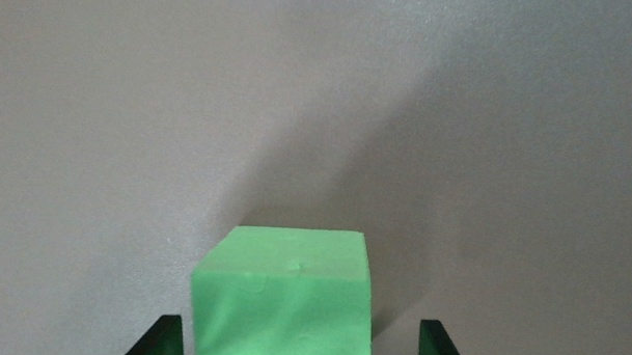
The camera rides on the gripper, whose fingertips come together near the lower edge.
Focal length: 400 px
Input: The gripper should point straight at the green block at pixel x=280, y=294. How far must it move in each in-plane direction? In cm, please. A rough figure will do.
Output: left by 0; up by 3
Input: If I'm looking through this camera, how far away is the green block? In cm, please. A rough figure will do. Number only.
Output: 13
